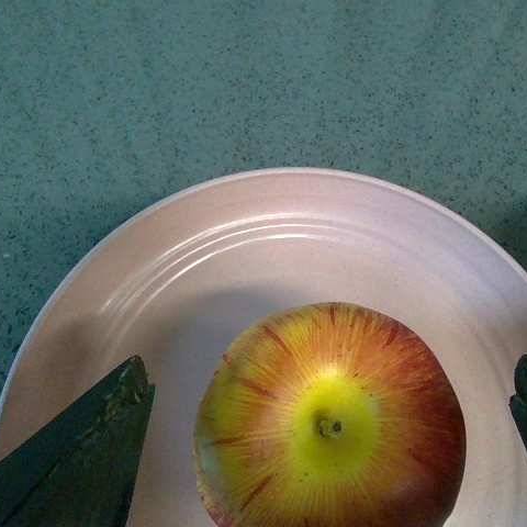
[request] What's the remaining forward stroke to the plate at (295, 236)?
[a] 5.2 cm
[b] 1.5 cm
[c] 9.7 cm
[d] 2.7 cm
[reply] c
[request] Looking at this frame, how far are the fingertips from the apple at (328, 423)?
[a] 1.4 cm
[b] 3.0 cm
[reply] a
